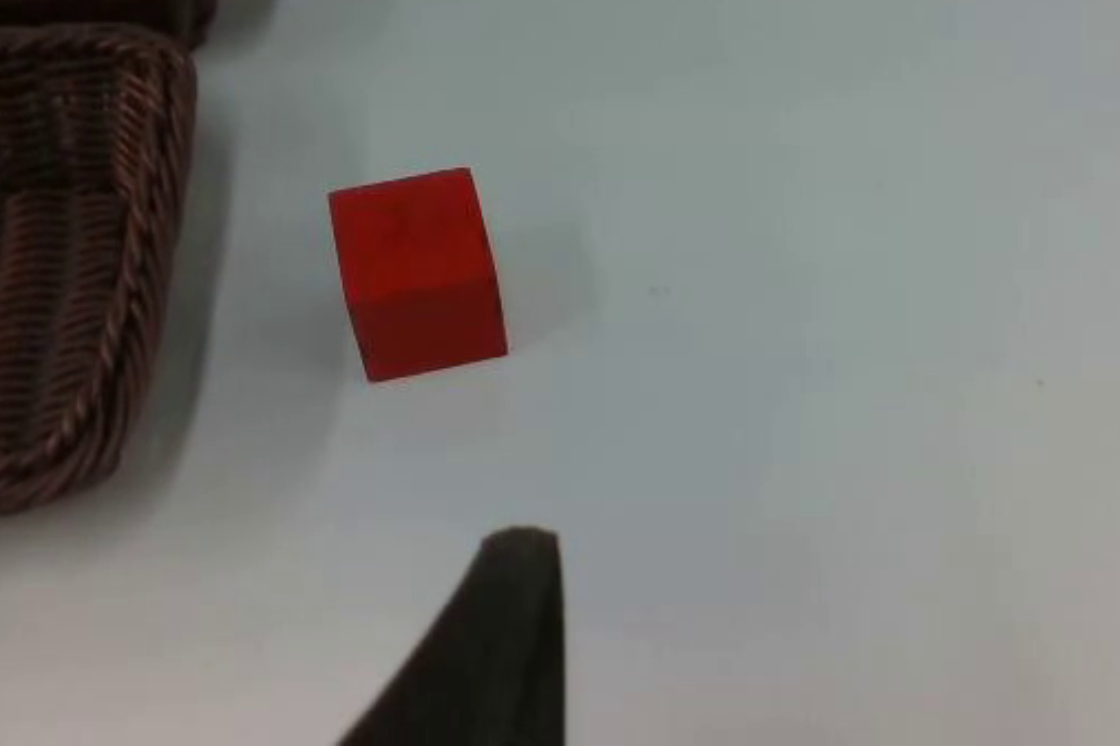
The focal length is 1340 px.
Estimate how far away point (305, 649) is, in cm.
40.2
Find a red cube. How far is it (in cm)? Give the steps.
Pixel: (414, 248)
Opposite edges: (399, 181), (437, 369)
Size in pixels = sqrt((437 - 399)^2 + (369 - 181)^2) = 192 px
Real size ≈ 6.6 cm
Distance from the camera = focal length * real size / size in pixels = 1340 * 6.6 / 192 = 46.1 cm
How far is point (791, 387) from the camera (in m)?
0.460
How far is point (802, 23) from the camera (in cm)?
58.1
